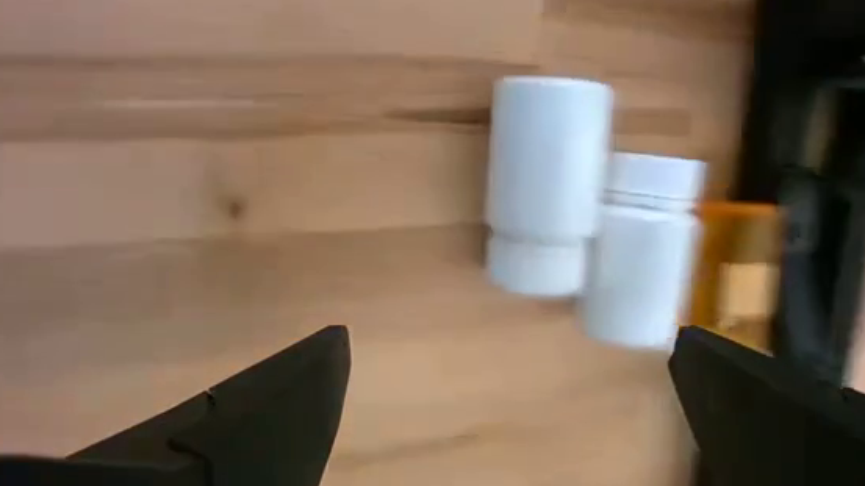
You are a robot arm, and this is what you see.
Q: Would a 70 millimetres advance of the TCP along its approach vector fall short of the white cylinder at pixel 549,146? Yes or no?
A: yes
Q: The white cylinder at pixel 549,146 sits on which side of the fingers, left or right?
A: right
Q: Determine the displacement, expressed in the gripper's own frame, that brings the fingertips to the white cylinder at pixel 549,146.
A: right 15 millimetres, then up 33 millimetres, then forward 86 millimetres
